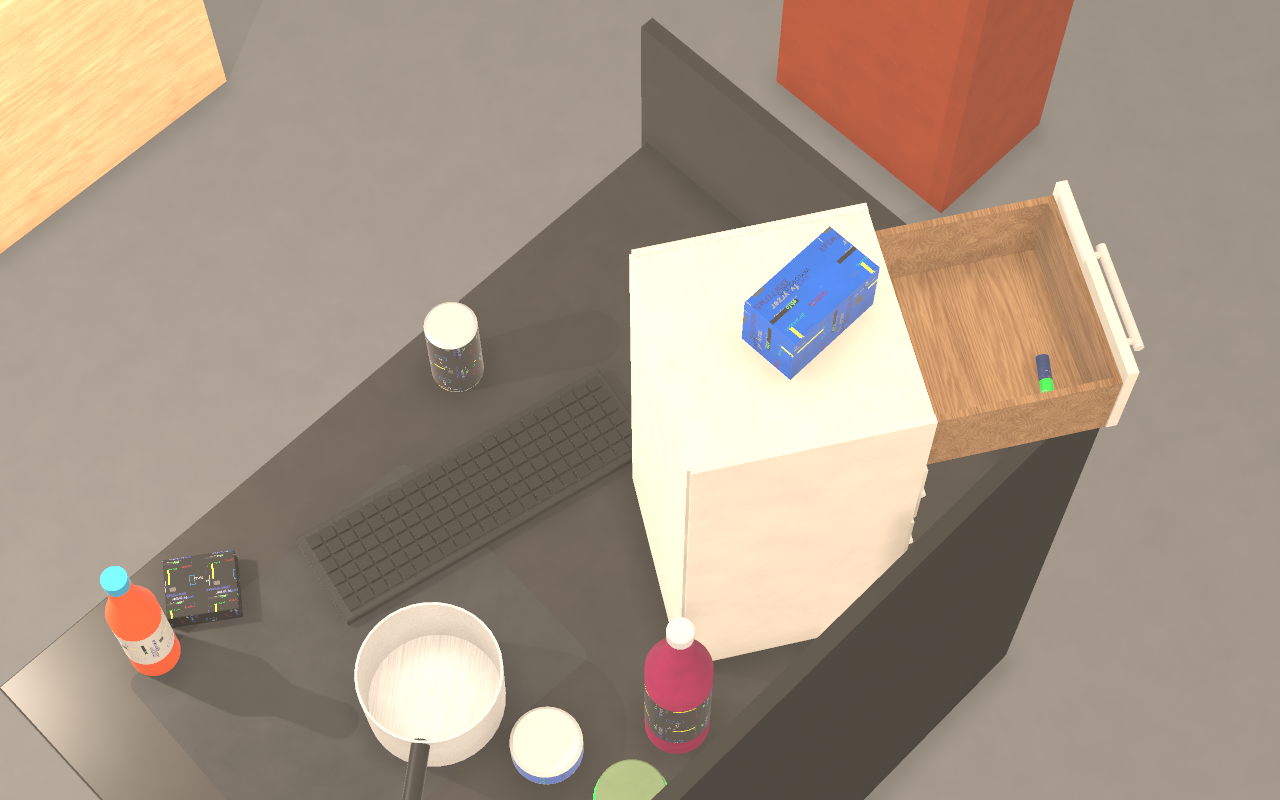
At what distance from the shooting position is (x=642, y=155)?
2.949 metres

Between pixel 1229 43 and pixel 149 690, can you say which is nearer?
pixel 149 690

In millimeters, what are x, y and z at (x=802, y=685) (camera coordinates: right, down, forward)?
(169, 296, 2294)

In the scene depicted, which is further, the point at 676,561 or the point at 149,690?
the point at 149,690

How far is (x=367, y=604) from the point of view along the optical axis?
2645 millimetres

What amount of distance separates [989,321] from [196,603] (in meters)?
0.994

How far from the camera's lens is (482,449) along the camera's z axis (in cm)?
273.4

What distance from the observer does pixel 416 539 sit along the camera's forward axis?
2683 mm

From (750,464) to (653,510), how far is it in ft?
1.374

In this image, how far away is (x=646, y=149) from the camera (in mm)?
2954

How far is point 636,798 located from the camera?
2414 millimetres

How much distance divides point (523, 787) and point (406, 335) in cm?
113.2

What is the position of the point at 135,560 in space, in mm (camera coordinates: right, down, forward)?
(-763, 243, 3344)

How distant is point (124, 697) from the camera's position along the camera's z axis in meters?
2.608

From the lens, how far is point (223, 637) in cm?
264.2

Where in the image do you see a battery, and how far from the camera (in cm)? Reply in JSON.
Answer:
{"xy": [1044, 373], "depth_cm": 231.9}

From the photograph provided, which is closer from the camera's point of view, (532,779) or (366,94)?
(532,779)

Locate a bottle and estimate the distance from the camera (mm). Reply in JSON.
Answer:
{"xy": [139, 624], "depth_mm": 2491}

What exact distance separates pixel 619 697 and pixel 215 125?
1524 mm
